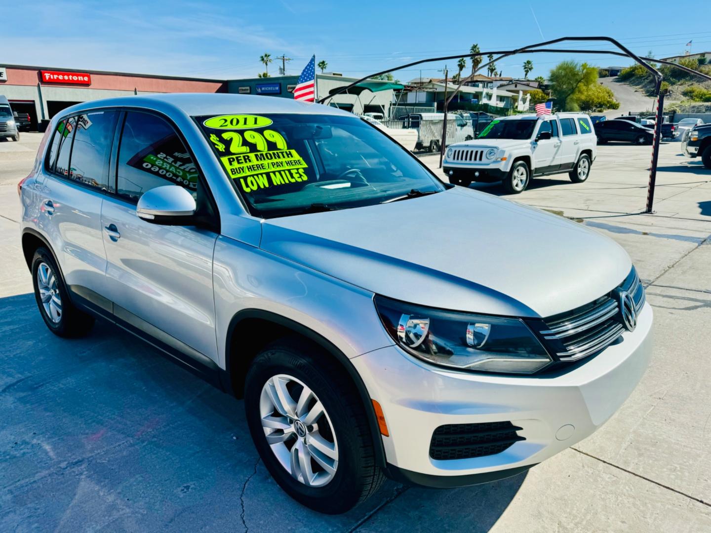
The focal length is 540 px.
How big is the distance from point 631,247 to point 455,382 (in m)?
6.19

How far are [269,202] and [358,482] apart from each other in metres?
1.35

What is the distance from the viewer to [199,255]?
8.50 feet

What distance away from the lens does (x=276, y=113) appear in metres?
3.17

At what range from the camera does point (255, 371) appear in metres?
2.40

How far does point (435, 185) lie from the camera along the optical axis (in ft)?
11.4

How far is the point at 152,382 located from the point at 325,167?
6.08 feet

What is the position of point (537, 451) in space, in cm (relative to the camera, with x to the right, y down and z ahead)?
(66, 67, 195)

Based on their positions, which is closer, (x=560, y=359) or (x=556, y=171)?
(x=560, y=359)

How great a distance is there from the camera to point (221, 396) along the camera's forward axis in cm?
341

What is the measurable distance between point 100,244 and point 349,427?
2.18m

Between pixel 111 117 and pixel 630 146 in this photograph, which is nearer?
pixel 111 117

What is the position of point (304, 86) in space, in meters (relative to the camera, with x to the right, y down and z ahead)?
(-1.35, -4.77, 14.20)

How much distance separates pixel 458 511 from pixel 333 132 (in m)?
2.25

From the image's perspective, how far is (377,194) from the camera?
3033mm

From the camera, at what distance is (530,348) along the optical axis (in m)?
1.93

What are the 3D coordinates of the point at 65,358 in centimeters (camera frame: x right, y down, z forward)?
(-212, 67, 393)

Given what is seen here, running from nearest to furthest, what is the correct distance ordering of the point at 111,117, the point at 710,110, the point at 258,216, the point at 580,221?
the point at 258,216, the point at 111,117, the point at 580,221, the point at 710,110

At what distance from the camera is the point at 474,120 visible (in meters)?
27.7

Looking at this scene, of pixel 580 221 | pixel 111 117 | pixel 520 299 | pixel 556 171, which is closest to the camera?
pixel 520 299

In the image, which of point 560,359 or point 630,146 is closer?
point 560,359

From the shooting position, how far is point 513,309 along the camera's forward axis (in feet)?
6.33

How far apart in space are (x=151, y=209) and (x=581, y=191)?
40.4ft
